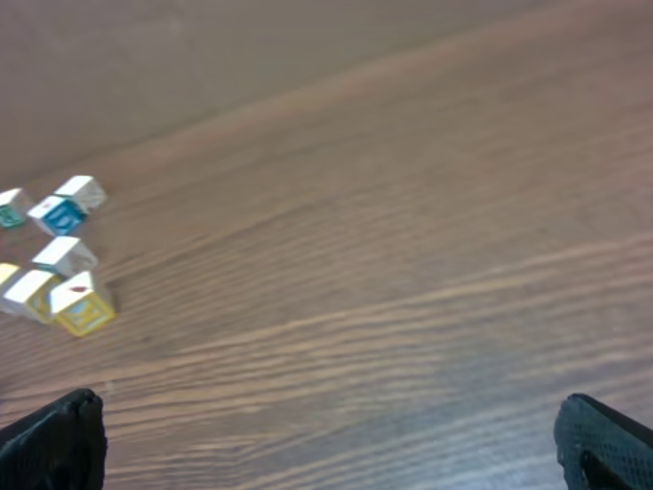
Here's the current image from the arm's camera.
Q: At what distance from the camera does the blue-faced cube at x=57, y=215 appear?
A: 45.2 cm.
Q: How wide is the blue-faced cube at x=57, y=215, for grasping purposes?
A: 4.0 cm.
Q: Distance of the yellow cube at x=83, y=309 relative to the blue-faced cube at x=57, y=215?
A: 18.1 cm.
